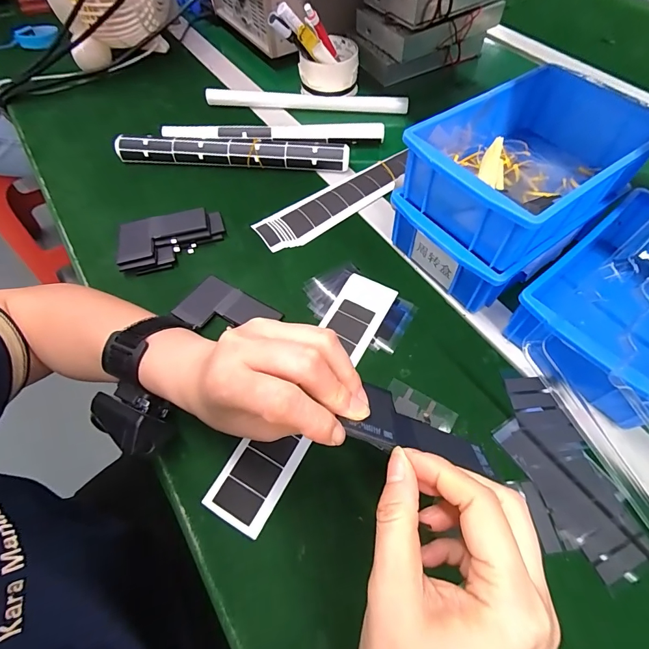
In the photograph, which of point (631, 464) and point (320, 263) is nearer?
point (631, 464)

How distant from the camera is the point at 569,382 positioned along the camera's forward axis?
0.316 meters

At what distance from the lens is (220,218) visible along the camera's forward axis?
1.415 feet

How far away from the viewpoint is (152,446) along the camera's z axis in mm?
274

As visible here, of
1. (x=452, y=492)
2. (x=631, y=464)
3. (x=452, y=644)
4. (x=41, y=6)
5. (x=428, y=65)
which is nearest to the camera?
(x=452, y=644)

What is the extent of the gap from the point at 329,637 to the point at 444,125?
0.403 metres

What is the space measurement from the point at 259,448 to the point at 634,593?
279 millimetres

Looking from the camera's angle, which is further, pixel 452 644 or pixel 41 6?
pixel 41 6

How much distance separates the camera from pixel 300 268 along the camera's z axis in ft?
1.346

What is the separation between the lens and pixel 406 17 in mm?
529

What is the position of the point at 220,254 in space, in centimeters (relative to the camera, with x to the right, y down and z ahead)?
(-11.6, -7.8, 41.7)

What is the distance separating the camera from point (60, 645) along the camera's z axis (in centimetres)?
20.1

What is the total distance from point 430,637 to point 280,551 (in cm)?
15.3

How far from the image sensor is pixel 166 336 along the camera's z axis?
0.273 m

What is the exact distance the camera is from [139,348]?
0.860ft

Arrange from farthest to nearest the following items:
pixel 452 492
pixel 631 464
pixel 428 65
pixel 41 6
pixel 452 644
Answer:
pixel 41 6, pixel 428 65, pixel 631 464, pixel 452 492, pixel 452 644

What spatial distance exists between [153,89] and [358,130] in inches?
14.23

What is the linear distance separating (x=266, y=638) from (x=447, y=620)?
161 millimetres

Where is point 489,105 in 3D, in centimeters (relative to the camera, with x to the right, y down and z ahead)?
(15.5, -20.6, 34.9)

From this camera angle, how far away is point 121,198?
0.463 meters

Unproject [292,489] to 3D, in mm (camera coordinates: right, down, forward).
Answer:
(-24, 128, 287)

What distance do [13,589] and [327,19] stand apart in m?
0.765
